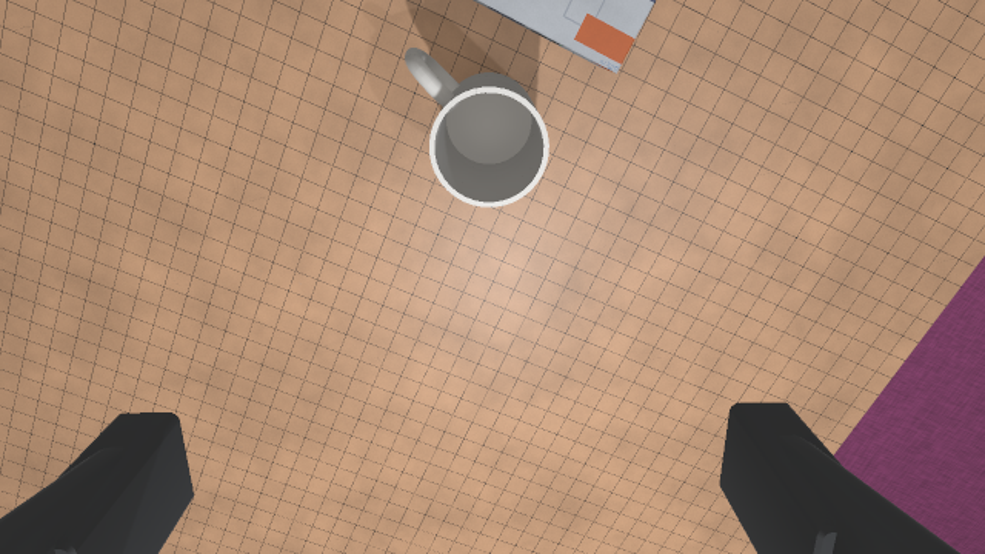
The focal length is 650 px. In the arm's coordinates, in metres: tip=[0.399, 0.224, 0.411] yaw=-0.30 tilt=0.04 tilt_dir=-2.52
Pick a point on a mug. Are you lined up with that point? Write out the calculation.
Mug: at (482, 134)
Where the gripper would land: (481, 118)
Offset right in the picture ≈ 0.000 m
Offset up in the picture ≈ -0.011 m
Picture right, in the arm's axes = (cos(yaw), sin(yaw)) = (cos(-0.30), sin(-0.30)) = (0.955, -0.296)
Picture up, in the arm's axes = (-sin(yaw), cos(yaw)) = (0.296, 0.955)
Move = offset right · picture right + offset up · picture up = 0.000 · (0.955, -0.296) + (-0.011) · (0.296, 0.955) = (-0.003, -0.011) m
New position = tip + move = (0.399, 0.224) + (-0.003, -0.011) = (0.396, 0.213) m
Length of the move = √((-0.003)² + (-0.011)²) = 0.011 m
Lined up (within 0.02 m)? 0.011 < 0.02, so yes
